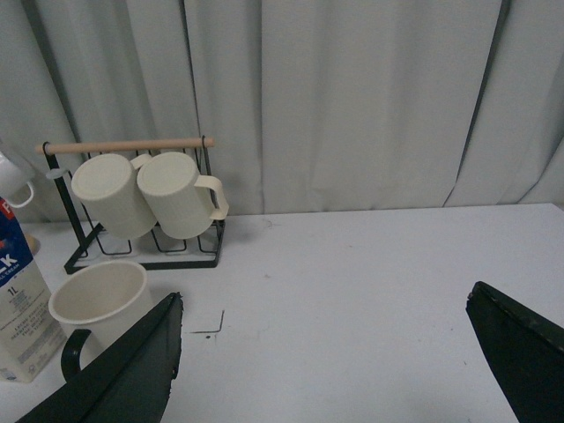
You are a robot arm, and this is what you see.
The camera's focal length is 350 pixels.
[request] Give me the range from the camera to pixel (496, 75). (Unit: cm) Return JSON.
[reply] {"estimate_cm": 49.8}
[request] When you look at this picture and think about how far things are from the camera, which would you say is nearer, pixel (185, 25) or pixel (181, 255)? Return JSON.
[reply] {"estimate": "pixel (185, 25)"}
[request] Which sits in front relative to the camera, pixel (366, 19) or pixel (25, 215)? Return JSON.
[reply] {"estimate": "pixel (366, 19)"}
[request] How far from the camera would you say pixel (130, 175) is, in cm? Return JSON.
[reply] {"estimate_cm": 42.8}
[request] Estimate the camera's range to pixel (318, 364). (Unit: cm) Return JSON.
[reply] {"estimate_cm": 37.7}
